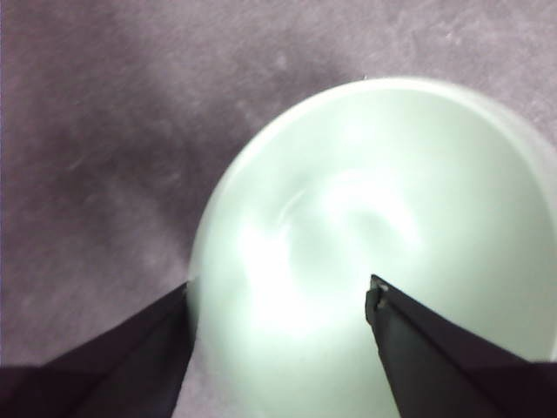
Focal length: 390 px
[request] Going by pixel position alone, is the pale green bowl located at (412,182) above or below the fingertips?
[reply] above
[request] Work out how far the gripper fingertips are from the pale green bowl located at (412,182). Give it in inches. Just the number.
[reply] 4
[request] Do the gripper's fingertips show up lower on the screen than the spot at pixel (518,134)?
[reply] yes
